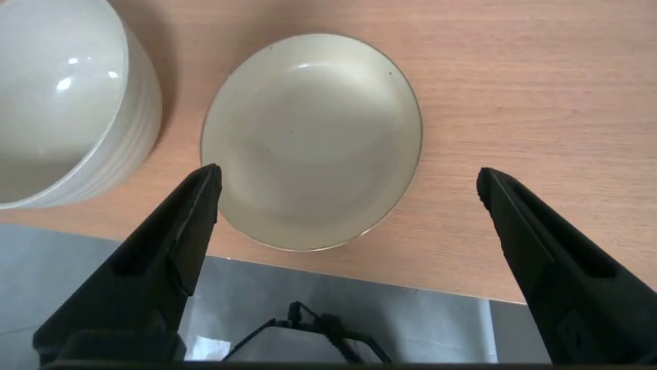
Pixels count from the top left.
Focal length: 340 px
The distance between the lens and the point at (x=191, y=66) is 0.27 m.
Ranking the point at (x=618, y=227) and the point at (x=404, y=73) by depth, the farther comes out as the point at (x=404, y=73).
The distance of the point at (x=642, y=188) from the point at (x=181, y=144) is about 0.29 m.
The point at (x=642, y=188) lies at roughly 0.19 m from the camera.
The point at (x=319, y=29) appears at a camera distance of 0.26 m.
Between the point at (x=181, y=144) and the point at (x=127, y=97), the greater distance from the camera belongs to the point at (x=181, y=144).
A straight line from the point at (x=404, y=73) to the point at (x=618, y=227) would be 0.16 m long.
